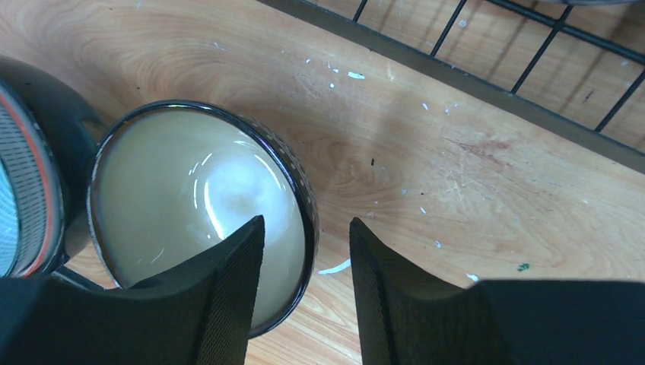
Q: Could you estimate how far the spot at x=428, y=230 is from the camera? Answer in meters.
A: About 0.177m
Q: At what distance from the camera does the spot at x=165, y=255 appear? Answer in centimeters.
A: About 17.9cm
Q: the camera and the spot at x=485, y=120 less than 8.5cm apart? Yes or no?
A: No
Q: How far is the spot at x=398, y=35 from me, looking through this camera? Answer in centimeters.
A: About 15.8cm
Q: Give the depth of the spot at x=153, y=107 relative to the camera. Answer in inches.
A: About 5.3in
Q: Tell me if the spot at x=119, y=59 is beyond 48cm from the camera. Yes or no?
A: No
